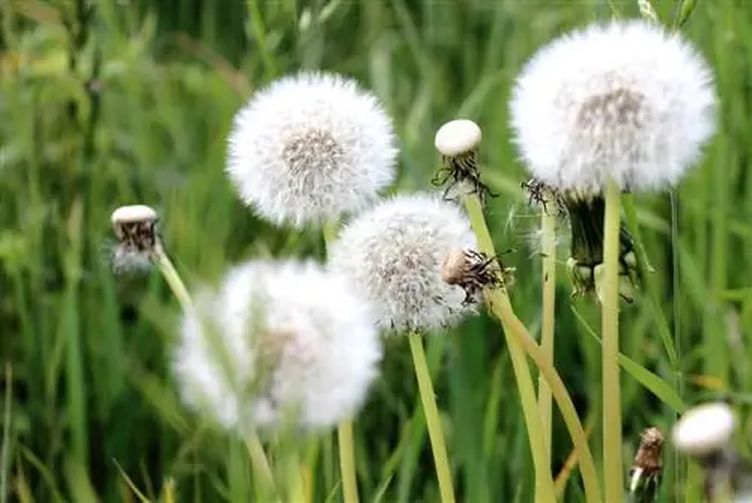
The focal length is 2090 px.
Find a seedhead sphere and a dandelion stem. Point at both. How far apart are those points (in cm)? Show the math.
Seedhead sphere: pixel (277, 348), depth ≈ 44.1 cm
Dandelion stem: pixel (548, 323), depth ≈ 52.8 cm
Offset in the image plane ≈ 6.5 cm
Depth offset = 52.8 - 44.1 = 8.7 cm
Straight-line distance = √(offset in the image plane² + depth offset²) = √(6.5² + 8.7²) = 10.9 cm
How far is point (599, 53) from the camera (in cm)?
48.4
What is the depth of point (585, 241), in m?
0.52
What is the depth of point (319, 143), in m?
0.55
